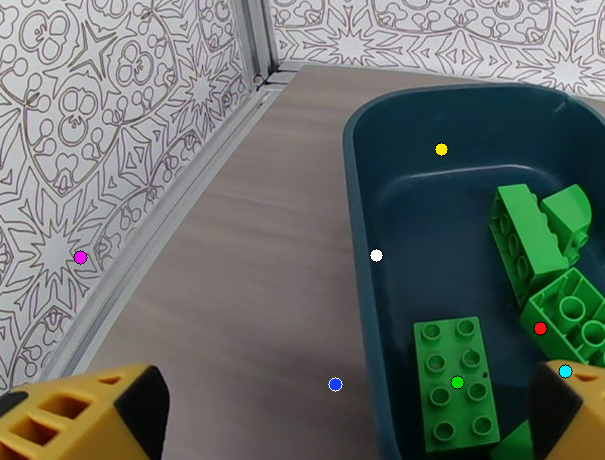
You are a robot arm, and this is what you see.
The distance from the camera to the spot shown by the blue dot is 20 centimeters.
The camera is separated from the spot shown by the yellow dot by 27 centimeters.
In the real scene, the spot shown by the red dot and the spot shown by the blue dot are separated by 10 centimeters, point to point.
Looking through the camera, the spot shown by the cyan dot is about 8 centimeters away.
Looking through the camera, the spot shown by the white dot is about 25 centimeters away.
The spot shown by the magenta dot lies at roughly 30 centimeters from the camera.
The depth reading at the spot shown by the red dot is 16 centimeters.
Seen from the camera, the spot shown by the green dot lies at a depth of 16 centimeters.
